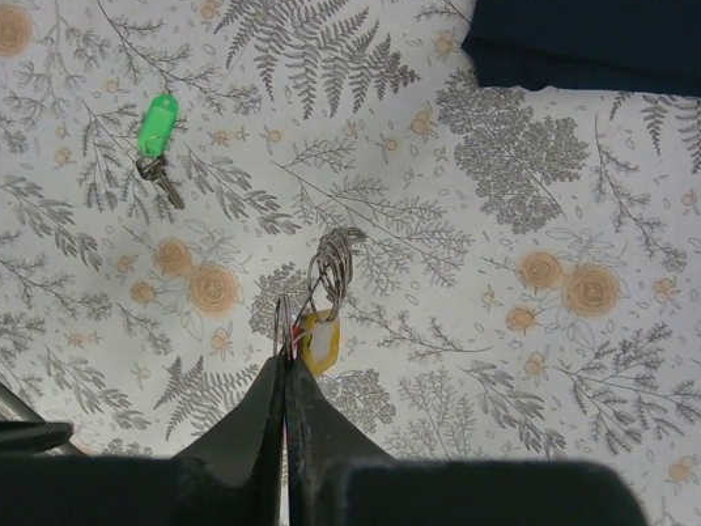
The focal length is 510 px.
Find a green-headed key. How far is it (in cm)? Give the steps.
Location: (161, 114)
Opposite edges: (147, 156), (168, 95)
Apparent size = √((168 - 147)² + (156 - 95)²) = 65 px
Real size ≈ 4.9 cm
Depth = focal length × real size / apparent size = 510 × 4.9 / 65 = 38.4 cm
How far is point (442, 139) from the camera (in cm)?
38.1
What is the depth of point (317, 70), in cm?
38.4
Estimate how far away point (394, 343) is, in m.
0.40
